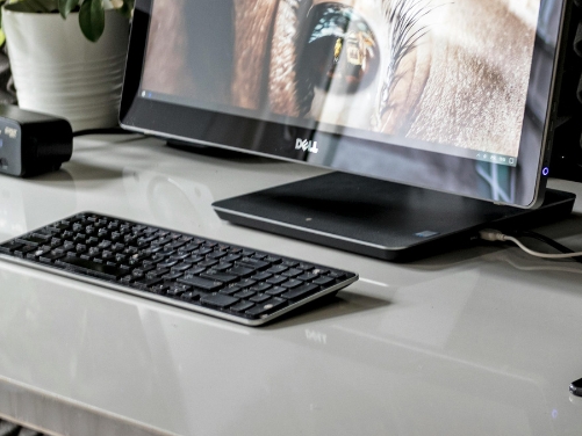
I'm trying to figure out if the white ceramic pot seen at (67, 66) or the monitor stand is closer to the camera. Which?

From the camera's viewpoint, the closer of the white ceramic pot seen at (67, 66) and the monitor stand is the monitor stand.

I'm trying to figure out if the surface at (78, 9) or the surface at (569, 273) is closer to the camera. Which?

From the camera's viewpoint, the closer of the surface at (78, 9) and the surface at (569, 273) is the surface at (569, 273).

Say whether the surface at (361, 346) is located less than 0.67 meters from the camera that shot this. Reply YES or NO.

NO

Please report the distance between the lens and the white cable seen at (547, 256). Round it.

Along the camera's viewing axis, the white cable seen at (547, 256) is 1.7 meters out.

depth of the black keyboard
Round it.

From where the picture was taken, the black keyboard is about 1.6 meters away.

